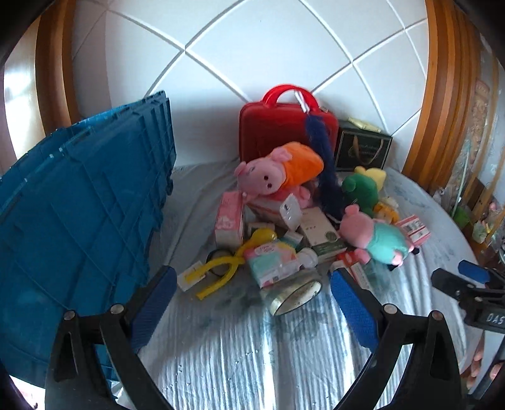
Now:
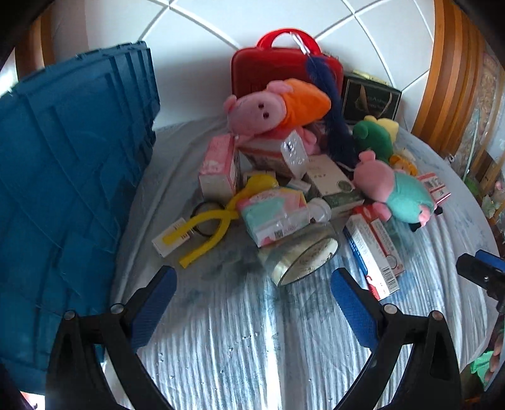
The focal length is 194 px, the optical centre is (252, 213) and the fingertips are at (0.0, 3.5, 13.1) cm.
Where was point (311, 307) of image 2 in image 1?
[299, 332]
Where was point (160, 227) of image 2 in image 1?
[179, 267]
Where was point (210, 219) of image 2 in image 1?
[223, 264]
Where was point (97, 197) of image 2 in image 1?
[137, 246]
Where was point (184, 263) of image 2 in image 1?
[200, 296]
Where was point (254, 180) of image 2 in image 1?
[258, 234]
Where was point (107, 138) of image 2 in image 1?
[141, 194]
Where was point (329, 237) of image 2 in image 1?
[313, 281]
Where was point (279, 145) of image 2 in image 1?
[278, 206]
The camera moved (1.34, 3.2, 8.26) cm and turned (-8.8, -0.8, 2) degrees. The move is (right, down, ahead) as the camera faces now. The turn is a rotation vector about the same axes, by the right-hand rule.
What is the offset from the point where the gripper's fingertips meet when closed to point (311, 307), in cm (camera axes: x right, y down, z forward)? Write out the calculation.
In image 1: (299, 332)
Lens distortion: too large to triangulate
Estimated depth ≈ 22.7 cm
Right of the camera ≈ 7.9 cm
Down from the camera ≈ 12.6 cm
From the fingertips = (right, down, depth) − fingertips = (7.9, 12.6, 22.7) − (0.0, 3.5, 13.1) = (7.9, 9.1, 9.6) cm
Would closing now pinch that exact spot? no
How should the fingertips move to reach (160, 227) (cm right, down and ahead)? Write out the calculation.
In image 1: (179, 267)
Lens distortion: small
With the camera's turn undone = (179, 267) rotated by (8.8, 0.8, -2) degrees = (186, 238)
Parallax in x = 186 − 160 = 26 px
Pixels from centre = 186 − 252 = -66 px
Depth = (focal length × move right − pixels from centre × move ahead) ÷ parallax = (194 × 1.34 − (-66) × 8.26) ÷ 26 = (259.96 − (-545.16)) ÷ 26 = 805.12 ÷ 26 = 31.0 cm
Right of the camera ≈ -15.9 cm
Down from the camera ≈ 2.5 cm
From the fingertips = (right, down, depth) − fingertips = (-15.9, 2.5, 31.0) − (0.0, 3.5, 13.1) = (-15.9, -1.0, 17.9) cm
Would closing now pinch that exact spot? no
